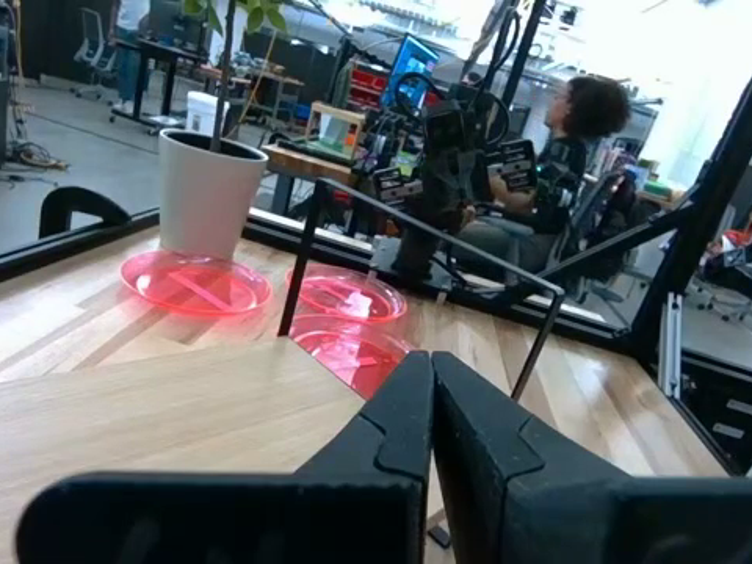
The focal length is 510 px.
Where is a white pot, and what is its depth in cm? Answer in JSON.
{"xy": [209, 179], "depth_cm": 59.9}
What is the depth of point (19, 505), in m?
0.217
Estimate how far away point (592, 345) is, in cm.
79.7
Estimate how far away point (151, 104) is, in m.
5.202
